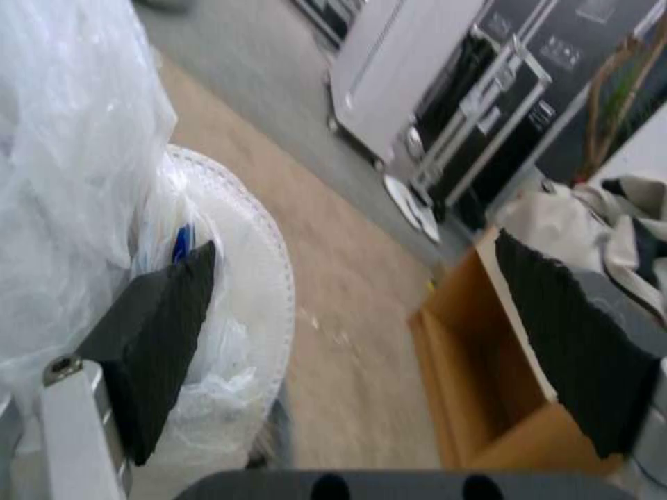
1. How far away does the surface at [641, 100] sit from the point where this was shot? Answer in a sentence.
It's roughly 1.57 meters from the lens.
2. Compute the norm of the vector from the surface at [542, 458] to the surface at [523, 159]. Tell me briefly.
roughly 1.63 meters
3. closest to cam between the surface at [391, 101] and the surface at [542, 153]? Tell me briefly.
The surface at [391, 101], I think.
4. distance camera the surface at [542, 458]
Tell me briefly.
0.67 meters, roughly.
